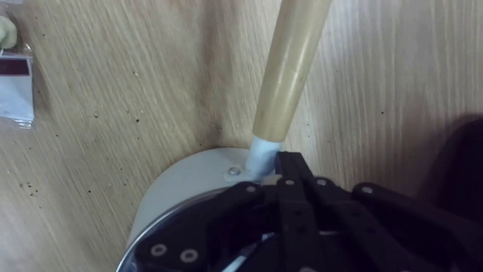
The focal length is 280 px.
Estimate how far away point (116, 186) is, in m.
0.240
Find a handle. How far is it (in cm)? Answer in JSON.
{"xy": [302, 14], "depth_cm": 13.1}
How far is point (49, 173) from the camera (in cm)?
22.8
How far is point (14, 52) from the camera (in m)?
0.196
